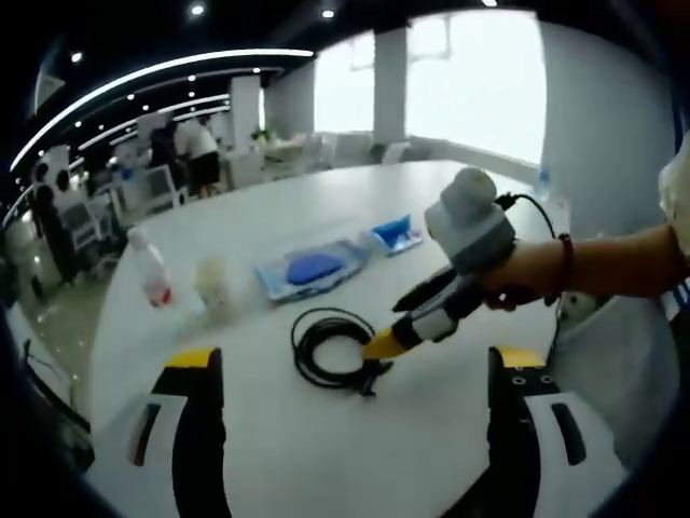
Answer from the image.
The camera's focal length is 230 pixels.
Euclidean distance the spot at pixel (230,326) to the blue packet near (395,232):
0.388 m
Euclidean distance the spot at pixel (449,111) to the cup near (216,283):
2.729 m
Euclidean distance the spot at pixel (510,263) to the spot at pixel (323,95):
4.569 m
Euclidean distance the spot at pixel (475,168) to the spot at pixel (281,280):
0.342 m
